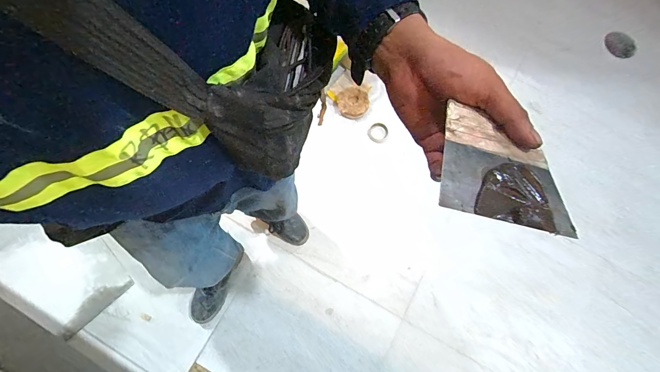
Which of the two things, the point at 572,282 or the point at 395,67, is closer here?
the point at 395,67

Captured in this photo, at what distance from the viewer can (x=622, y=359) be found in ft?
3.919

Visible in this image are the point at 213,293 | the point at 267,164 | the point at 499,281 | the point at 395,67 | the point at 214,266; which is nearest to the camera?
the point at 395,67

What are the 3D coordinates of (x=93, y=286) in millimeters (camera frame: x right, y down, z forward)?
(-909, 384, 1232)

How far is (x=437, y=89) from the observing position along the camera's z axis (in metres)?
0.261

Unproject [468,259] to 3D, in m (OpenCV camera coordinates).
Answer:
(0.554, 0.292, 1.285)

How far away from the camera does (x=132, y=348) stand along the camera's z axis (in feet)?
3.828

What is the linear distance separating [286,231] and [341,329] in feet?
1.400

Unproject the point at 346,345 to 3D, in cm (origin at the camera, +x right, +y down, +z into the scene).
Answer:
(6.0, 59.8, 120.3)

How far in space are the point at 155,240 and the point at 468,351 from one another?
1148 millimetres

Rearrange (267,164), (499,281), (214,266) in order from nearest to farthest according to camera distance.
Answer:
(267,164) < (214,266) < (499,281)

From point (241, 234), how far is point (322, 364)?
582 mm

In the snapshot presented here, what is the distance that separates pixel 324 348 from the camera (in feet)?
3.940

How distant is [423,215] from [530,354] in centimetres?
64.3

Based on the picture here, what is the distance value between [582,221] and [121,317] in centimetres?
190.8

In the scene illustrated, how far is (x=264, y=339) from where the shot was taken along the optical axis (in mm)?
1201

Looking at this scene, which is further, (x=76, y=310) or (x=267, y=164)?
(x=76, y=310)

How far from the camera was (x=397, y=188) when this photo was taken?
1.357m

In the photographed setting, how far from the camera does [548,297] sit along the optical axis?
1.294 meters

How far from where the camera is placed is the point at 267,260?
1.282 meters

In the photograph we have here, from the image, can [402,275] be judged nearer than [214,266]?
No

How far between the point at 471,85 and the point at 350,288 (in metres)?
1.120

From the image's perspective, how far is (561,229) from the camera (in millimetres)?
228
